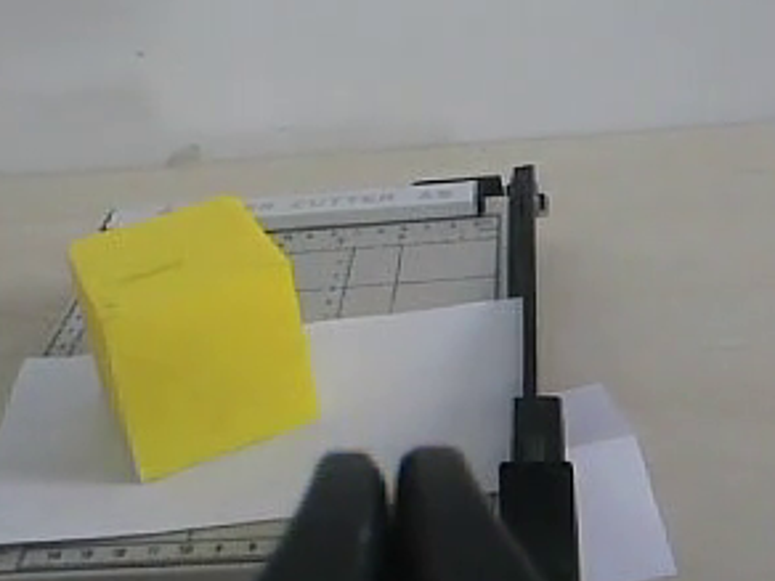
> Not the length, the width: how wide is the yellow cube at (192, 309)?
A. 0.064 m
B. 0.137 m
A.
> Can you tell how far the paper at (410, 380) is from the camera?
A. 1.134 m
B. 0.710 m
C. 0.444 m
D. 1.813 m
C.
